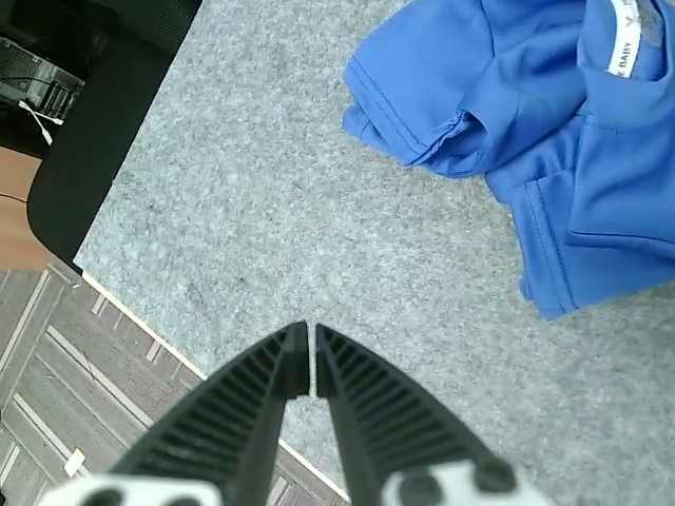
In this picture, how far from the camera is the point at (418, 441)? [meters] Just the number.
0.09

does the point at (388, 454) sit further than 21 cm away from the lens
nope

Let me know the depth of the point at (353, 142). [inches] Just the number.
13

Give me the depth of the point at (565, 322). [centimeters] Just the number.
27

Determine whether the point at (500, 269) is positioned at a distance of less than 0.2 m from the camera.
nope

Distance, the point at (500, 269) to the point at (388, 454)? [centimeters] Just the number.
23

